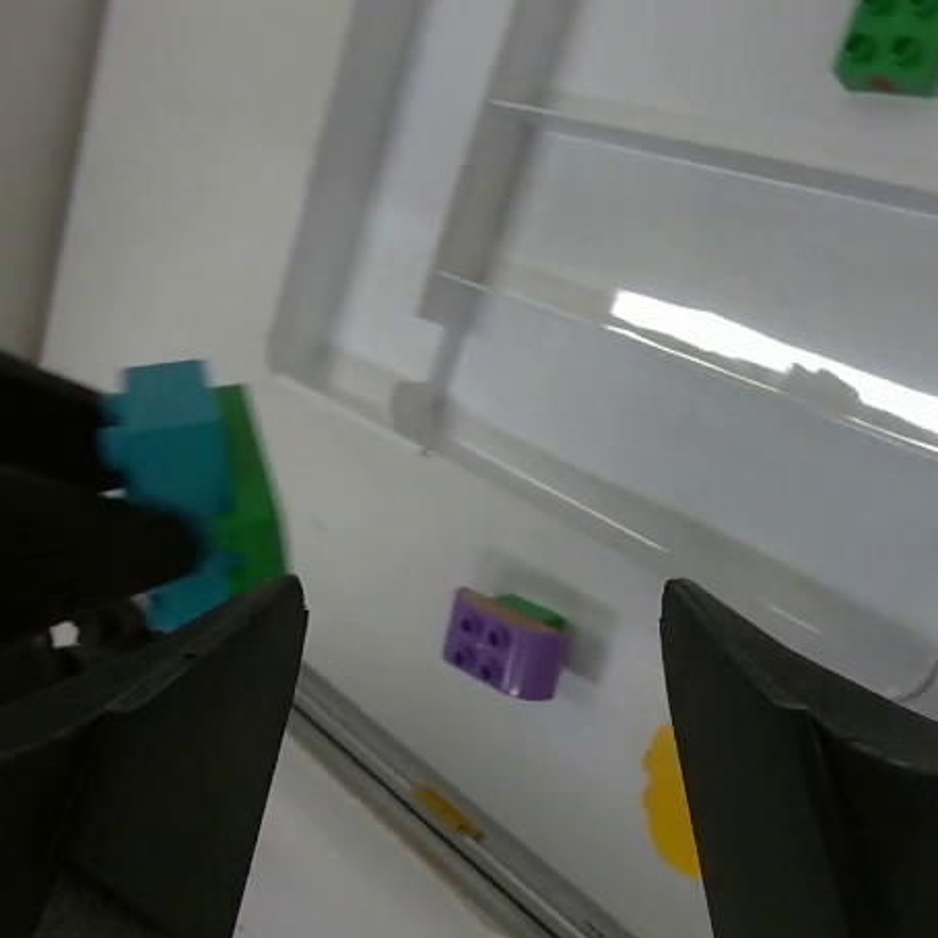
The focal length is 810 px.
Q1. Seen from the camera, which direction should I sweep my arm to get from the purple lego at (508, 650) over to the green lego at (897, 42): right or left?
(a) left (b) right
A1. b

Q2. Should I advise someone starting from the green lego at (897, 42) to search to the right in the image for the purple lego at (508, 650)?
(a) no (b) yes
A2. a

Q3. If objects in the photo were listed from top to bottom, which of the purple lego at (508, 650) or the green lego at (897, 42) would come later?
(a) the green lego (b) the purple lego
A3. b

